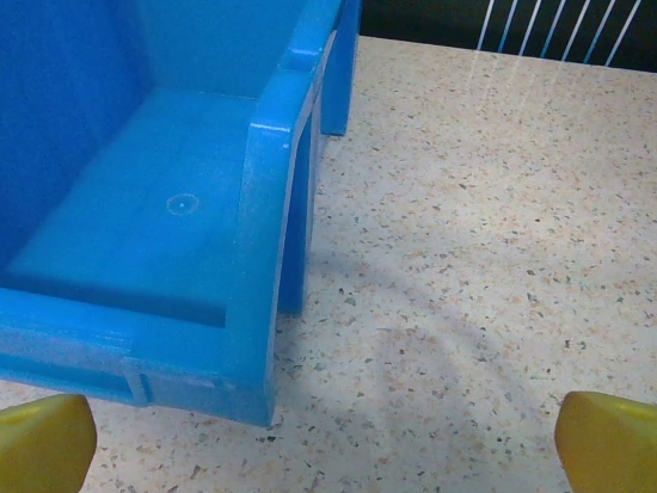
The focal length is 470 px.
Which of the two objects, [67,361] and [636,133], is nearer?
[67,361]

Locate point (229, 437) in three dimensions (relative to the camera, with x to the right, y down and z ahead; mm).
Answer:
(-36, 69, 168)

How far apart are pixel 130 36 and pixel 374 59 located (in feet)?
0.60

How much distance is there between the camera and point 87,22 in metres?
0.24

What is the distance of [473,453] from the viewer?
0.17m

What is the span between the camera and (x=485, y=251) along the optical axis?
23.7cm

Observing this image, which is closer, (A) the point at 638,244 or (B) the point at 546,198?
(A) the point at 638,244

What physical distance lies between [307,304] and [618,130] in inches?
10.12

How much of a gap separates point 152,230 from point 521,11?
0.35m

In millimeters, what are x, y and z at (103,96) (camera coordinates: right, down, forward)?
(-130, -87, 265)

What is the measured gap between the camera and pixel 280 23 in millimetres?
280

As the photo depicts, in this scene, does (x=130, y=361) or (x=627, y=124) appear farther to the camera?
(x=627, y=124)

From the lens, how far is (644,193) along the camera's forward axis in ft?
0.90

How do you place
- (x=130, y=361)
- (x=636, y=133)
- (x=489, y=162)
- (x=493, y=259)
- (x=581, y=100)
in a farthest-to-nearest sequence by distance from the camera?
(x=581, y=100) > (x=636, y=133) > (x=489, y=162) > (x=493, y=259) > (x=130, y=361)

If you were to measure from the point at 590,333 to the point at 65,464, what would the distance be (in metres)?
0.20

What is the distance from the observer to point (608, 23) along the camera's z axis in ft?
1.27

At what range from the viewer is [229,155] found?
0.900 ft

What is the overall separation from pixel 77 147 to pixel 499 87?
29.2 cm

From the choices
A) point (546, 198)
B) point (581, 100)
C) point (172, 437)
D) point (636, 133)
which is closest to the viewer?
point (172, 437)

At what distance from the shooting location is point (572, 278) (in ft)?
0.75

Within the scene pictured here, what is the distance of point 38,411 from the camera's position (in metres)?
0.08

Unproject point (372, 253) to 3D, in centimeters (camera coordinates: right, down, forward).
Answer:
(2.1, 0.4, 23.2)

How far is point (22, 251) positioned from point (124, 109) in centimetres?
11.5
